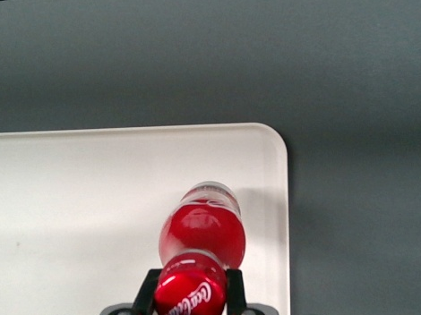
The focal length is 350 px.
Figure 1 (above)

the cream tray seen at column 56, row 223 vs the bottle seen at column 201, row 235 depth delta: 22.2 cm
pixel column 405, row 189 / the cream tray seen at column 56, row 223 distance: 37.8 cm
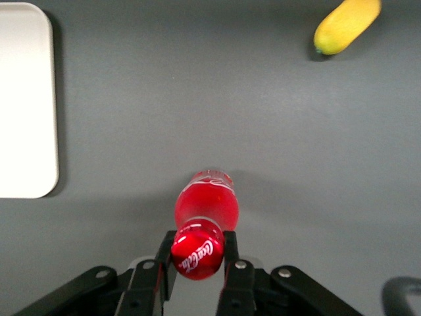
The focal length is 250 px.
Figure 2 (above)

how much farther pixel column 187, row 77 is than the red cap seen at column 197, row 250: 22.3 cm
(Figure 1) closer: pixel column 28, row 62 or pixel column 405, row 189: pixel column 405, row 189
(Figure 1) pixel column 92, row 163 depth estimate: 38.8 cm
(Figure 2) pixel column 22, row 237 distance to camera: 37.2 cm
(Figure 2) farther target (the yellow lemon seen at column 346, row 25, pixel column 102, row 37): pixel column 102, row 37
